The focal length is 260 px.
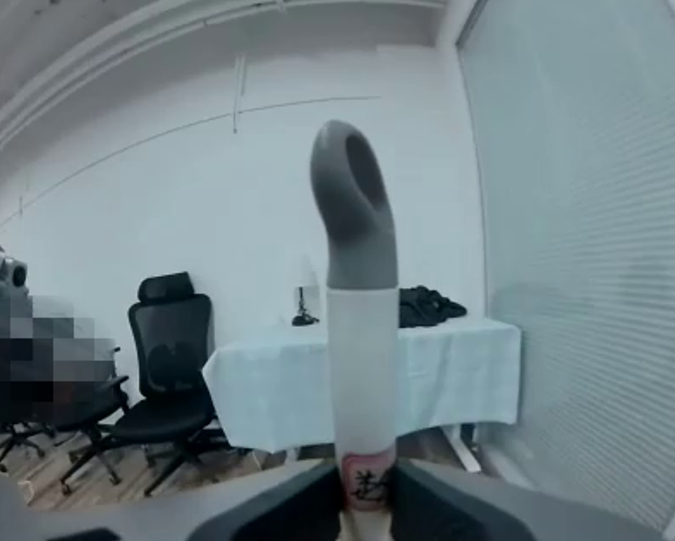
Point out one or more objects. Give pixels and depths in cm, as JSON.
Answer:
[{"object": "white broom handle", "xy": [361, 351], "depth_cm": 7.7}]

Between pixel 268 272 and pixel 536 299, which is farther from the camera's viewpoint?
pixel 268 272

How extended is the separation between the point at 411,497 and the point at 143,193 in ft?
7.05

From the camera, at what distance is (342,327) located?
0.08 meters

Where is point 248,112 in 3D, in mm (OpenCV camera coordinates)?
(-579, -1025, 1597)

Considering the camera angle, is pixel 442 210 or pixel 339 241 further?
pixel 442 210

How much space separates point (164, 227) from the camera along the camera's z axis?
158.8cm

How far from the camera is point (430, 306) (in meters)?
1.07

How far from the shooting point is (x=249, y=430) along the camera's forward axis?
2.919 ft

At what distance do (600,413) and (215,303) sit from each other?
6.122 ft

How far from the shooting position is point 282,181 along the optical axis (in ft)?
5.08

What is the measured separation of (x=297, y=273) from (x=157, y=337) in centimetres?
93.6

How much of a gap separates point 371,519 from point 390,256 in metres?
0.11

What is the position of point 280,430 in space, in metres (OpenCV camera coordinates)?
(-0.238, 0.608, 0.881)

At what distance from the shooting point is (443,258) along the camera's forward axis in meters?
1.45

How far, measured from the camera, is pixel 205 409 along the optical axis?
107.9 cm

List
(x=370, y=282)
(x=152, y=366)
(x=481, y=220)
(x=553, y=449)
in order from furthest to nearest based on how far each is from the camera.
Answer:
(x=152, y=366)
(x=481, y=220)
(x=553, y=449)
(x=370, y=282)

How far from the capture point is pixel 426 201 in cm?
147.5
